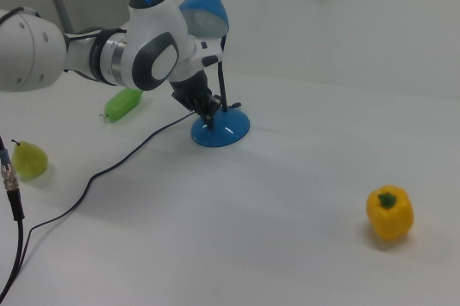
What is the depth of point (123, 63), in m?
0.89
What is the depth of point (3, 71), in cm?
65.5
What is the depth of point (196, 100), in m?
1.09
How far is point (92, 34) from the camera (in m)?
0.94
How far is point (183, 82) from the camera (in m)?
1.04
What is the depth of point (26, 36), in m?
0.67
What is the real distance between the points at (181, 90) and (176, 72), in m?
0.06
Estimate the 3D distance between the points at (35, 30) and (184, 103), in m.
0.49
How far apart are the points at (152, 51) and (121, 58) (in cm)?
5.2
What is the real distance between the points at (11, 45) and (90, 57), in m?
0.27
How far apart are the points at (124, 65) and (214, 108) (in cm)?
25.9
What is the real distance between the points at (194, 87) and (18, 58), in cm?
42.6
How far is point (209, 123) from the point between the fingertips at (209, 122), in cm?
1.3
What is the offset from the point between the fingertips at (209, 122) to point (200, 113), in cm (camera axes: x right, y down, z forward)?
-1.7, -2.1, -3.6
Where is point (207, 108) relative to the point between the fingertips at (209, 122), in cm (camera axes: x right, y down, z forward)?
-0.2, -3.2, -4.0
